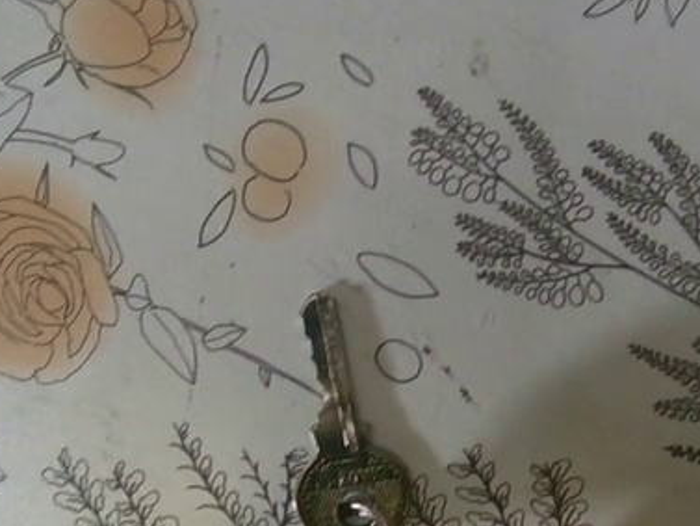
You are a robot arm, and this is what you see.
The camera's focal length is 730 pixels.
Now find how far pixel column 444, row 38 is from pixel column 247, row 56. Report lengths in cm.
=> Approx. 2.6 cm
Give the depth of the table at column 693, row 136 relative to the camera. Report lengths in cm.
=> Approx. 8.8 cm
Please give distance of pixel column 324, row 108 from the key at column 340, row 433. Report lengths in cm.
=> Approx. 4.3 cm
